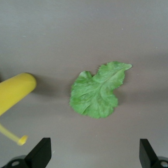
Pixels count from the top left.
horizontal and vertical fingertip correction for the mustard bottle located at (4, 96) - 15.6 cm to the left / 3.4 cm up
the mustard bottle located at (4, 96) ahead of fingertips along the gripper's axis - 8.9 cm
